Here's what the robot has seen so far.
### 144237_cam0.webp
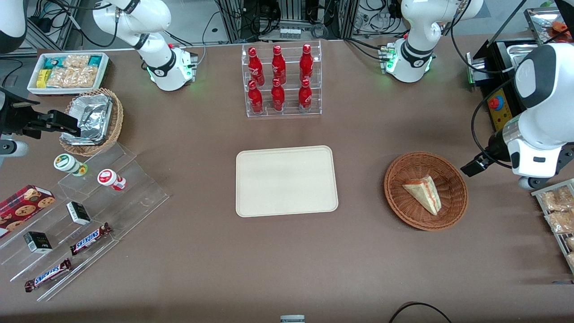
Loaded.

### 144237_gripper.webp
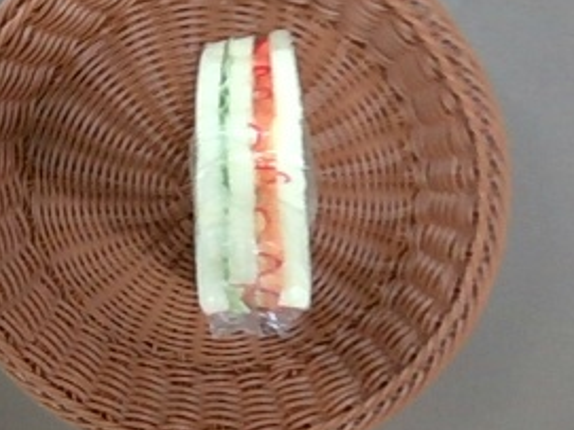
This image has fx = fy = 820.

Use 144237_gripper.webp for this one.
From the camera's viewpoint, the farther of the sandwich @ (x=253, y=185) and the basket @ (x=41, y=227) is the basket.
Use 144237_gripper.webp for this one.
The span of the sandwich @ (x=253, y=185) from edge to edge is fifty-two millimetres.
